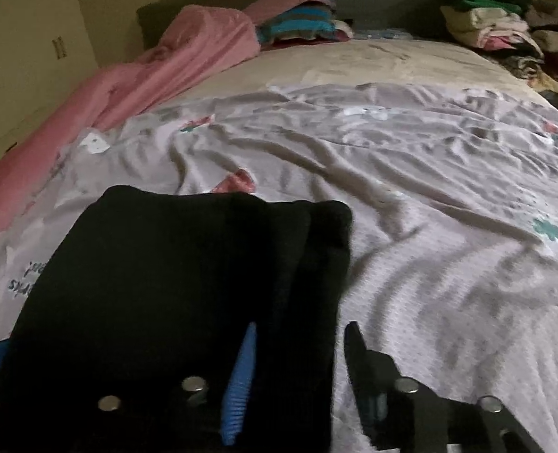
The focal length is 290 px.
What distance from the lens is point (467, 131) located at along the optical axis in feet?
0.956

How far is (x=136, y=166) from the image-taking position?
1.248 ft

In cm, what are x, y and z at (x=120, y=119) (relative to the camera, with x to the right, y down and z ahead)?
(-46.8, -32.7, 72.4)

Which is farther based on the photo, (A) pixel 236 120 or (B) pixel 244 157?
(A) pixel 236 120

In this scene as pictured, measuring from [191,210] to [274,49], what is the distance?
141.1 cm

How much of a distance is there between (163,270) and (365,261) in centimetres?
12.3

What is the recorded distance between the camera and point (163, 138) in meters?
0.439

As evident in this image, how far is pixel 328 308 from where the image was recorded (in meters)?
0.118

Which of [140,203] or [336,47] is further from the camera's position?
[336,47]

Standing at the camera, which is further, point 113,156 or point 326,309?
point 113,156

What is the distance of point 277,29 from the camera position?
120.8cm

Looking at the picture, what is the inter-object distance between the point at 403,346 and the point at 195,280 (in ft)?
0.381

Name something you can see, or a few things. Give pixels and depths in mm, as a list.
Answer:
- black garment (172, 307): 138 mm
- strawberry sheet (469, 213): 188 mm

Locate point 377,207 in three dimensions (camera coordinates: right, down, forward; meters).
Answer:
(0.074, -0.016, 0.213)

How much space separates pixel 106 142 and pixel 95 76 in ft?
1.274

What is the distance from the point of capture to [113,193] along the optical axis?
0.231 m

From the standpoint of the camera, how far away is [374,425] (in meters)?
0.062

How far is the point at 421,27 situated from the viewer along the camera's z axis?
126.1cm
